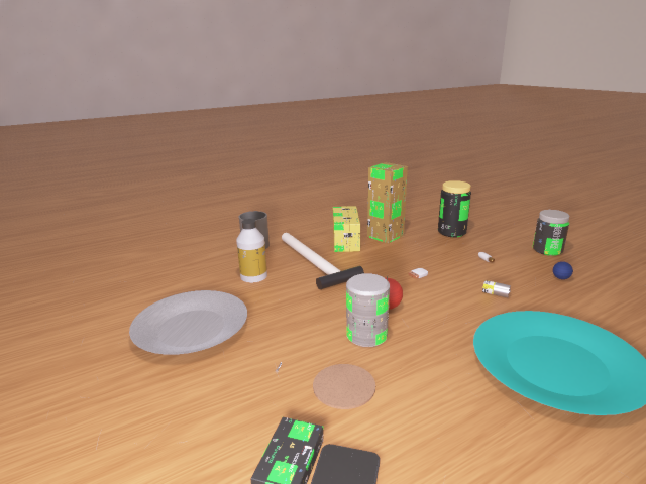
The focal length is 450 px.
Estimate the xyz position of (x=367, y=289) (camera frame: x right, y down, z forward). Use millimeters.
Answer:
(75, 80, 748)

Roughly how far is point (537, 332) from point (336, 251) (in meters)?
0.51

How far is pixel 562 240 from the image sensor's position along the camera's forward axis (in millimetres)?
1082

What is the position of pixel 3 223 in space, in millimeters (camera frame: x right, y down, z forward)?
(-996, -58, 1402)

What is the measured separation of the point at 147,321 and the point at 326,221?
2.114 feet

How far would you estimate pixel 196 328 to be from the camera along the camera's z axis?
0.84m

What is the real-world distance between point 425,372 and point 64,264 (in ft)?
3.00

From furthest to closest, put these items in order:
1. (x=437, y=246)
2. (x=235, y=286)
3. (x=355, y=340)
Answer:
(x=437, y=246) → (x=235, y=286) → (x=355, y=340)

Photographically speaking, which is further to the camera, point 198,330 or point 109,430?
point 198,330

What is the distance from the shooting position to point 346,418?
635 mm

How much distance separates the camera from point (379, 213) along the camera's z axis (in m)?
1.18

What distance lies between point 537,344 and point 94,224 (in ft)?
4.09

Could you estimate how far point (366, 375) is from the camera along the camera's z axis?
0.71 meters

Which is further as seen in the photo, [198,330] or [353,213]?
[353,213]

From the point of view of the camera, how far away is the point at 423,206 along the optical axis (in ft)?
4.79

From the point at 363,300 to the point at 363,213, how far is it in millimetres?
696

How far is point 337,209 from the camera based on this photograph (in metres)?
1.23

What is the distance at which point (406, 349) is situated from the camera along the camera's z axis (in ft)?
2.55

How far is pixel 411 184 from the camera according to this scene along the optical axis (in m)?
1.70

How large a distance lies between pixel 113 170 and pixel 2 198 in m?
0.45

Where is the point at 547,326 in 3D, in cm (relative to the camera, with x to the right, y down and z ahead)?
(40.5, 15.2, 81.1)

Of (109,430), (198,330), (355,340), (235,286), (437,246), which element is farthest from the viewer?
(437,246)

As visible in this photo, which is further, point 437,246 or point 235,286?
point 437,246
